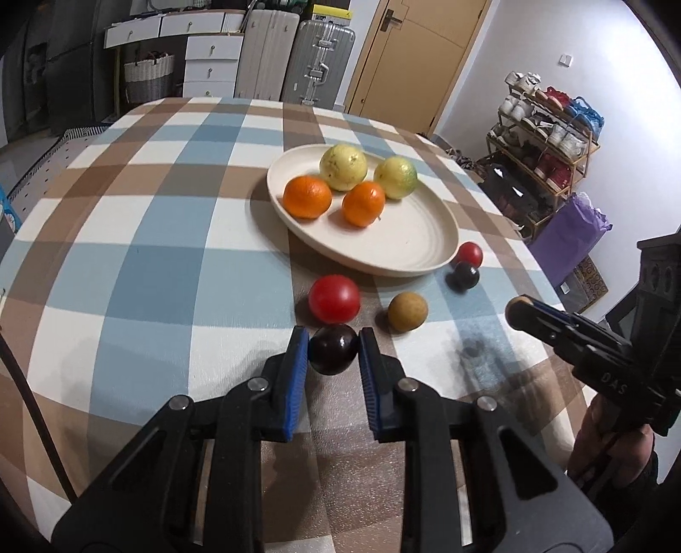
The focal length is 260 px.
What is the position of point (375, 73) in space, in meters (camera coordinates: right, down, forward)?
(0.358, -1.632, 1.759)

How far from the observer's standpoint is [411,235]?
25.7 cm

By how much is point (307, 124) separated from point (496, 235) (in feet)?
1.180

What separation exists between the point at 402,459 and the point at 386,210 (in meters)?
0.233

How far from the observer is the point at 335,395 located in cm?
13.8

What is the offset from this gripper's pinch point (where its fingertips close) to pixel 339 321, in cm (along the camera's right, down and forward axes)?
(0.4, -0.2, 2.6)

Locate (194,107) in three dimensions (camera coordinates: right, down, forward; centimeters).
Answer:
(-25.4, -29.1, 36.6)

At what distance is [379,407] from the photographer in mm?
72

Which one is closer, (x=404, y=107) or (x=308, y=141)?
(x=308, y=141)

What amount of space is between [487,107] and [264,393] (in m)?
2.492

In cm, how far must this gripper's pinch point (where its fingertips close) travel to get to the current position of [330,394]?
4.0

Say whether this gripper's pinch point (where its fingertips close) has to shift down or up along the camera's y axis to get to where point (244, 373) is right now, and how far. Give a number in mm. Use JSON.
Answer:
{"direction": "down", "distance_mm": 25}

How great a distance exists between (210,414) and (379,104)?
2.494 m

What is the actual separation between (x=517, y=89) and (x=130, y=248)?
1970 mm

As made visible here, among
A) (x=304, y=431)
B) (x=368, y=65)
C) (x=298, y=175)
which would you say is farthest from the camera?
(x=368, y=65)

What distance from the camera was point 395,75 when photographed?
1.787 metres

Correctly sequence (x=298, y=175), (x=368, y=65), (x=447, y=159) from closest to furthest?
(x=298, y=175)
(x=447, y=159)
(x=368, y=65)

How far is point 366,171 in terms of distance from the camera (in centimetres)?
25.6

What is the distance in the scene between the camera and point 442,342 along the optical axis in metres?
0.184

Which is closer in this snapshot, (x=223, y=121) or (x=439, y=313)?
(x=439, y=313)

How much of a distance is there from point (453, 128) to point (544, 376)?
2.578 metres

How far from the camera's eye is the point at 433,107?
207.1 centimetres

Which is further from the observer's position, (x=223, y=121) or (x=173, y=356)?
(x=223, y=121)

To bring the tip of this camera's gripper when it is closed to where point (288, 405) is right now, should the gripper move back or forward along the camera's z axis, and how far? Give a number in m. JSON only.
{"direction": "back", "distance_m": 0.057}

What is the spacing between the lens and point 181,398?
68mm

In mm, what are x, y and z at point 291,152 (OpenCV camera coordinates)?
(-44, -121, 258)

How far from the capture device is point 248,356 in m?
0.140
